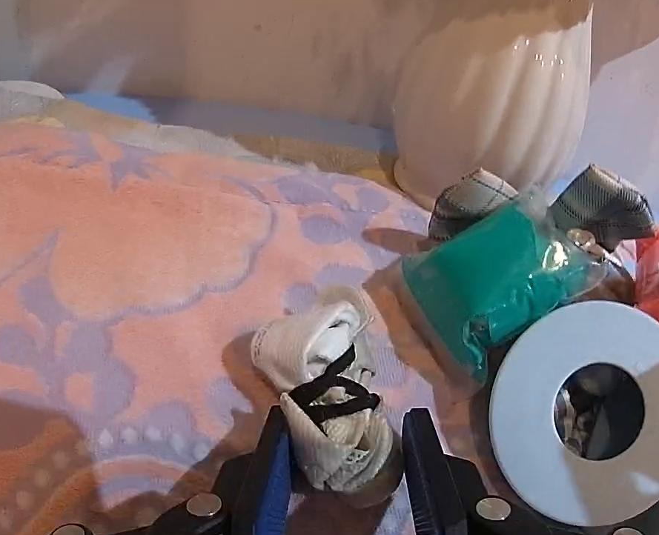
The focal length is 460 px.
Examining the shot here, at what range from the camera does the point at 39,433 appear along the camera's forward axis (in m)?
0.098

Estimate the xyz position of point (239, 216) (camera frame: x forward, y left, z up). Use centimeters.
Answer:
(17.5, 3.5, 2.0)

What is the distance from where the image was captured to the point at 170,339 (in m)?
0.132

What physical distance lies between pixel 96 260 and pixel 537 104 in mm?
179

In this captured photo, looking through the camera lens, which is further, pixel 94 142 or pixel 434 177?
pixel 434 177

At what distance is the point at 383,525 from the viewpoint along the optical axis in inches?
4.23

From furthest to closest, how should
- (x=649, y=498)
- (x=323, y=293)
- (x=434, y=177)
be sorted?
(x=434, y=177) → (x=323, y=293) → (x=649, y=498)

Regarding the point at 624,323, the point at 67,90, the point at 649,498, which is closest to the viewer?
the point at 649,498

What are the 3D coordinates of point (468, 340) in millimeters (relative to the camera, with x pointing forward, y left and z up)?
(134, -43, -22)

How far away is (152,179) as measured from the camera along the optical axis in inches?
6.90

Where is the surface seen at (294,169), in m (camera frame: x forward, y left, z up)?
(0.209, 0.016, 0.046)

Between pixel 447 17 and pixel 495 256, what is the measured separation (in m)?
0.117

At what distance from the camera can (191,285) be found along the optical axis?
5.83 inches

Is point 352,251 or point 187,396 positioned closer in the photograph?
point 187,396

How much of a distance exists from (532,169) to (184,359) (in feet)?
0.531

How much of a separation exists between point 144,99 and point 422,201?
0.626 ft

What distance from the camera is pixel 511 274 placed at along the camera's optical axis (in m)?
0.131

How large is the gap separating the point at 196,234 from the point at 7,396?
89 millimetres

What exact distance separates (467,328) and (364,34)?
201 mm

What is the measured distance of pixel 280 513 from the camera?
0.086 meters

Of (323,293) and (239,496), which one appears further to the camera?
(323,293)

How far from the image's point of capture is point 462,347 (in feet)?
0.444

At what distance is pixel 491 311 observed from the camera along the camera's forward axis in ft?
0.426
